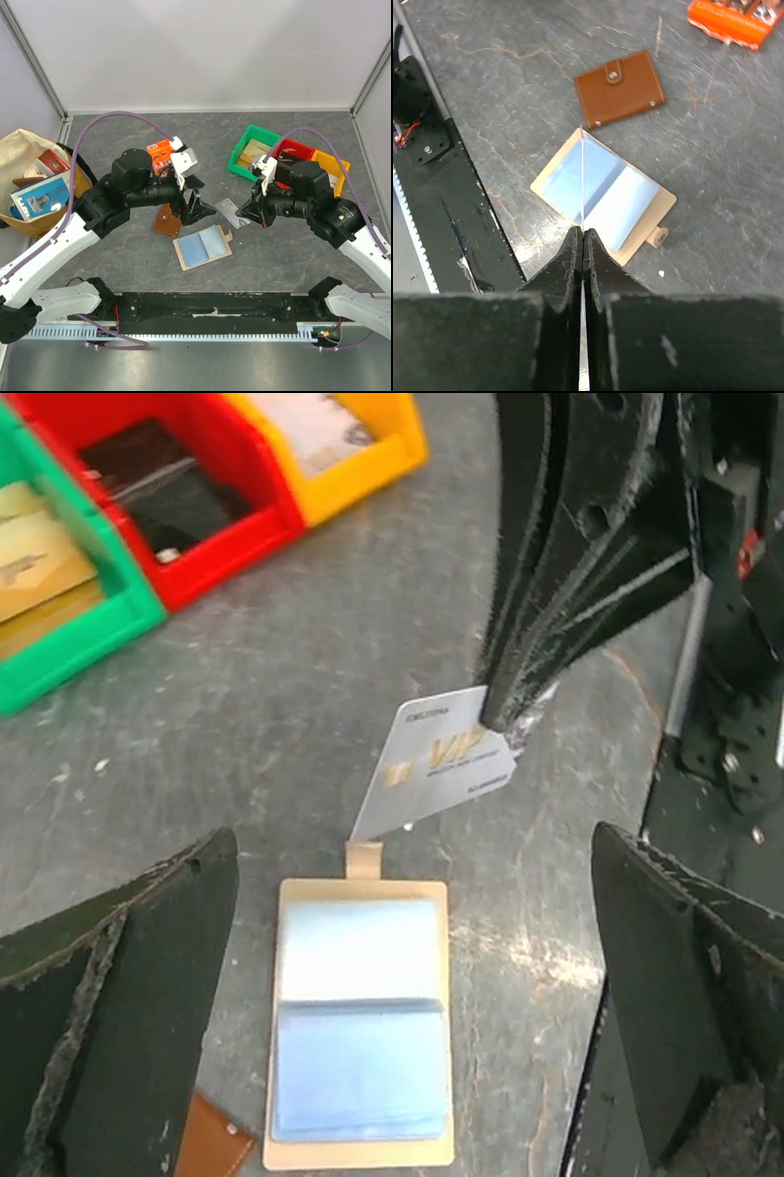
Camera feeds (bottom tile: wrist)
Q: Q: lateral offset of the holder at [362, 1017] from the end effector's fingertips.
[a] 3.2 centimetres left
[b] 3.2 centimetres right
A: a
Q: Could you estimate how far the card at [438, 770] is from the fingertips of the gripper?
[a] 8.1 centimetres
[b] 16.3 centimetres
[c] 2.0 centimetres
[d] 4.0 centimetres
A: a
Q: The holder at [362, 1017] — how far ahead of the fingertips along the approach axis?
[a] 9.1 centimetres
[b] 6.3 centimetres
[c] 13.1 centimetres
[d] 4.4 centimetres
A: b
